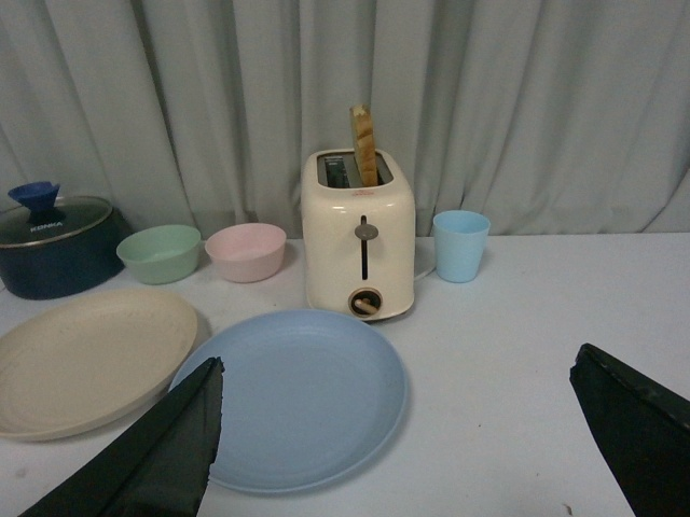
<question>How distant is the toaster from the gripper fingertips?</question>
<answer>13.7 inches</answer>
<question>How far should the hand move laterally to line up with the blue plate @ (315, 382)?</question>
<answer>left: 1.6 inches</answer>
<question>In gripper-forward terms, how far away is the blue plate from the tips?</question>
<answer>9.6 inches</answer>
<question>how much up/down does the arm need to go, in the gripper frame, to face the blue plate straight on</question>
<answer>down: 10.0 inches</answer>
